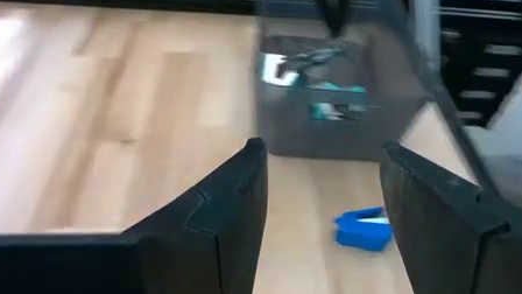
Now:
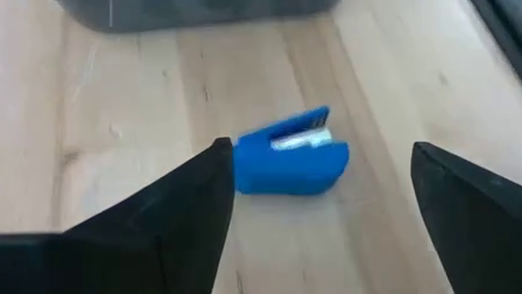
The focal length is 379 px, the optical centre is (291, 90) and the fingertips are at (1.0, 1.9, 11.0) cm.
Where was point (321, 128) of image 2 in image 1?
[382, 217]
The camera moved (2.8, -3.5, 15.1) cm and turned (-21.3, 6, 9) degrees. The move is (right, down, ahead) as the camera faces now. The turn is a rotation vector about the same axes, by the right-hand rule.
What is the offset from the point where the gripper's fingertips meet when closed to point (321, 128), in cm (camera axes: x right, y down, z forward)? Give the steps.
Same point in image 1: (382, 217)
Lens distortion: small
With the camera's turn undone = (382, 217) rotated by (21.3, -6, -9) degrees = (344, 59)
Disparity in y = 59 − 128 = -69 px
Pixels from centre = 59 − 90 = -31 px
Depth = (focal length × move down − pixels from centre × move ahead) / disparity = (379 × (-3.5) − (-31) × 15.1) / (-69) = (-1326.5 − (-468.1)) / (-69) = -858.4 / (-69) = 12.4 cm
Right of the camera = (x − centre x) × depth / focal length = (321 − 291) × 12.4 / 379 = 1.0 cm
Down from the camera = (y − centre y) × depth / focal length = (128 − 90) × 12.4 / 379 = 1.2 cm
Offset = (right, down, depth) − fingertips = (1.0, 1.2, 12.4) − (1.0, 1.9, 11.0) = (0.0, -0.7, 1.4) cm
Is that point where the fingertips would close? no
